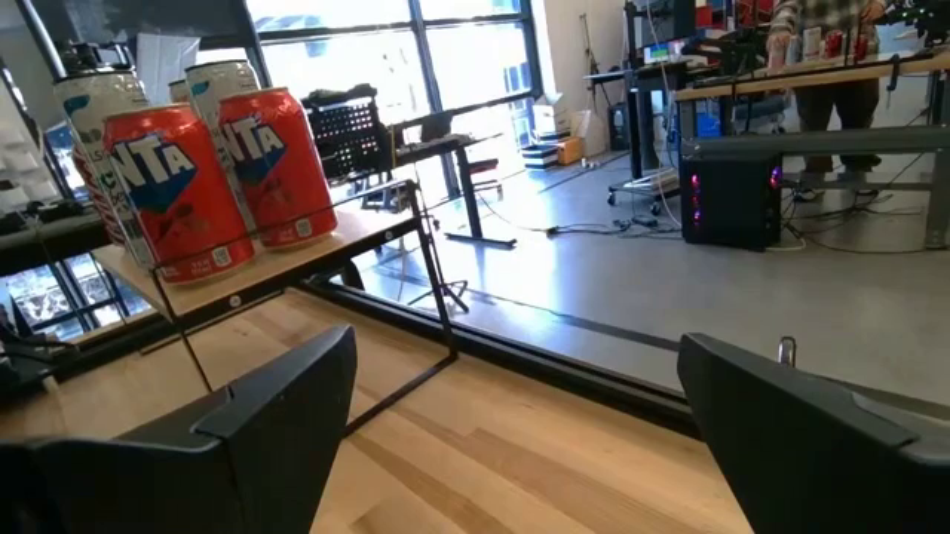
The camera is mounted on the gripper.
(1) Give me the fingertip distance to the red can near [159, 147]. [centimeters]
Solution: About 31.5 cm.
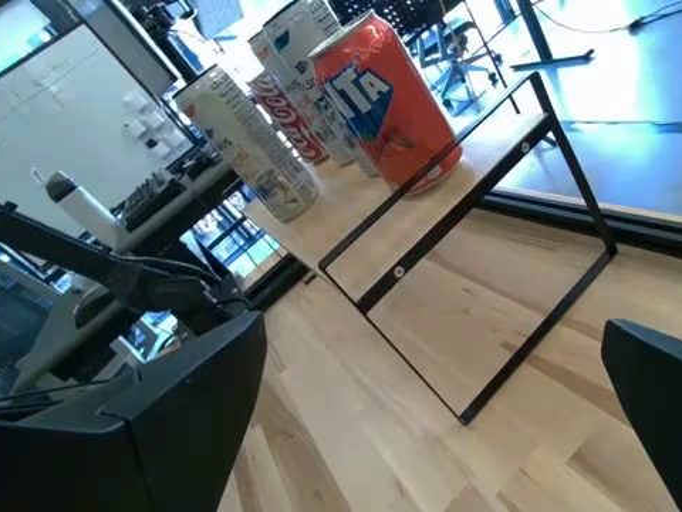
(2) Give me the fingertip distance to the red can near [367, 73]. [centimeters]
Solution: About 23.2 cm.
